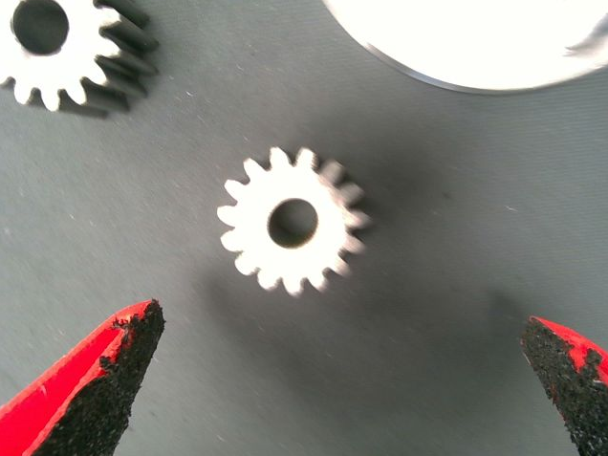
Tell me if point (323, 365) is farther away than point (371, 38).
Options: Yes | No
Yes
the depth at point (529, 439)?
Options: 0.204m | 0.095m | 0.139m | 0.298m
0.139m
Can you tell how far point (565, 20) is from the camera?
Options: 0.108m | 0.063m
0.108m
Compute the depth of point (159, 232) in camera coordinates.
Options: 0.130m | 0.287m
0.130m
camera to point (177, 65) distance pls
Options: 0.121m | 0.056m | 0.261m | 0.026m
0.121m
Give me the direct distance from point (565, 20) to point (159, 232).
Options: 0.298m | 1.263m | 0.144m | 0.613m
0.144m
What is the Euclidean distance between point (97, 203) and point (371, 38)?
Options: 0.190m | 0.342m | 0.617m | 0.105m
0.105m
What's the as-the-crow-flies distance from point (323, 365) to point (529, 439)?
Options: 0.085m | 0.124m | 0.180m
0.085m
